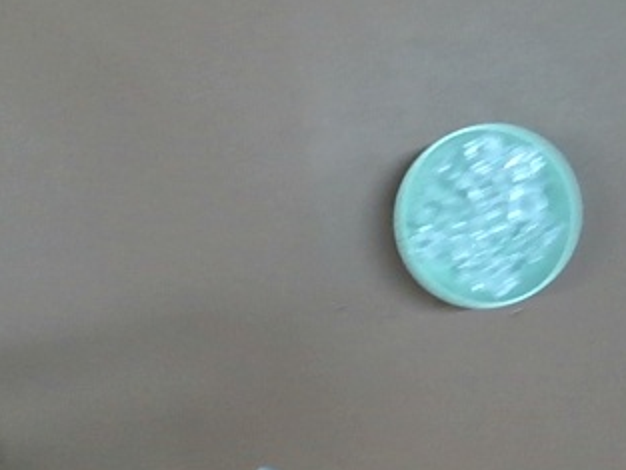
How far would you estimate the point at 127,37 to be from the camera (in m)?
0.617

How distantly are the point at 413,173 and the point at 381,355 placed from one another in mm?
155

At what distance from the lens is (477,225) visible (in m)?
0.589

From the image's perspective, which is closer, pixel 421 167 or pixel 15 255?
pixel 421 167

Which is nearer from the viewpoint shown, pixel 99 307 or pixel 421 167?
pixel 421 167

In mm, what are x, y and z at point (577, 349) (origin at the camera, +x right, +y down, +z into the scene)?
(217, 94, 626)

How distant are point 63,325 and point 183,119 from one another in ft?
0.630

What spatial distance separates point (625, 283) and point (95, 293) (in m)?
0.430

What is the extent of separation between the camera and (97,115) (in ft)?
2.033

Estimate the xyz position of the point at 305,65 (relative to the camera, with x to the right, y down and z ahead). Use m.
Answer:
(-0.006, -0.132, 0.617)

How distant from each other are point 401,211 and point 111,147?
0.771 ft

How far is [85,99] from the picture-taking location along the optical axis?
619mm

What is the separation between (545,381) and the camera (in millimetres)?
627

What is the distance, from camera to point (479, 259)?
59.2 centimetres

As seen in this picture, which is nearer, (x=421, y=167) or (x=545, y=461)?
(x=421, y=167)

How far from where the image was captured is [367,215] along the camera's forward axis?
24.47 inches

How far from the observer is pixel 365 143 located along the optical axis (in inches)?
24.37

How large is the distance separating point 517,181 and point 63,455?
0.426 metres

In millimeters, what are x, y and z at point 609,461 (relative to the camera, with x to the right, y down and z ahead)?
(249, 190, 630)

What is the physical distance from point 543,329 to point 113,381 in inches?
13.93

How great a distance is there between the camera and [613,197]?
61.9 cm
